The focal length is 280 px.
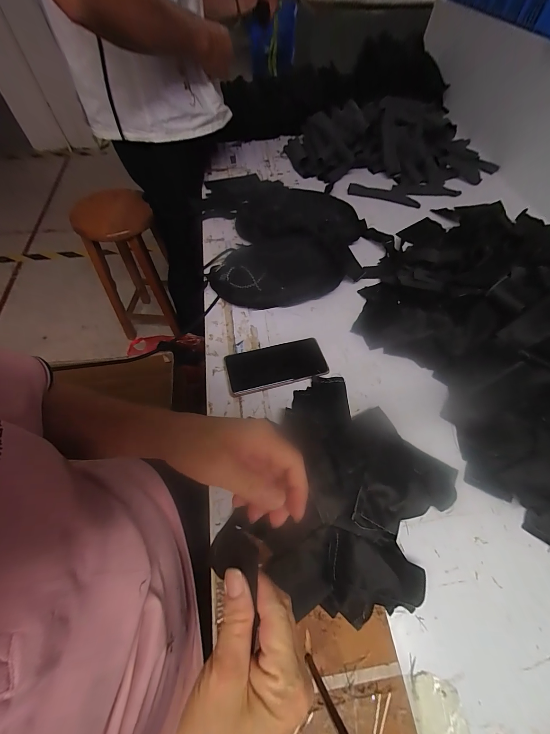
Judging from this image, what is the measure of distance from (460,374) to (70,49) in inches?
34.97

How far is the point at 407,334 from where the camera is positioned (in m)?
0.505

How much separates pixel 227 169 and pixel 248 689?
3.446 feet

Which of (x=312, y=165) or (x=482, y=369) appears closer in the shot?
(x=482, y=369)

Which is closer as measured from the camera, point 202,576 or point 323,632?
point 323,632

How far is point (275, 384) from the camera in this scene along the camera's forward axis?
0.449 m

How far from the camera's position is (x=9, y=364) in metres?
0.264

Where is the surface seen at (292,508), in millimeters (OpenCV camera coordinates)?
(13, 104, 209)

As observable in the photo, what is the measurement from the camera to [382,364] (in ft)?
1.597

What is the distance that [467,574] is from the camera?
333mm

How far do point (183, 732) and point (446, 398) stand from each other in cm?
46.0

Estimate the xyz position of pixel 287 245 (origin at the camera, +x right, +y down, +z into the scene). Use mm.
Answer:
(23, -230, 540)

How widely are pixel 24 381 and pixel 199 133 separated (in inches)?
26.25

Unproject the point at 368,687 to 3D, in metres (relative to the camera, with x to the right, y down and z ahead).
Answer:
(0.090, 0.309, 0.275)

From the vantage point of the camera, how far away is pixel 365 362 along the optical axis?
48.9 centimetres

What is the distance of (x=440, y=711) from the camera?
0.906ft

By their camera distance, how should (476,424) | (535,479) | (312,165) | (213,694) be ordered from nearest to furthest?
(213,694)
(535,479)
(476,424)
(312,165)

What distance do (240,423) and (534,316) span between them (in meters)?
0.521

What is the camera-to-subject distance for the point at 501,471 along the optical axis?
37.5 centimetres

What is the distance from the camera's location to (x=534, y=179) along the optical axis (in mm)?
847

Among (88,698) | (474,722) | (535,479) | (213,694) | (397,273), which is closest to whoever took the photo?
(213,694)

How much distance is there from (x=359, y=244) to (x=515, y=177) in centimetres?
66.1

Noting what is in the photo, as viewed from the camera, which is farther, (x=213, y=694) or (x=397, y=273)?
(x=397, y=273)
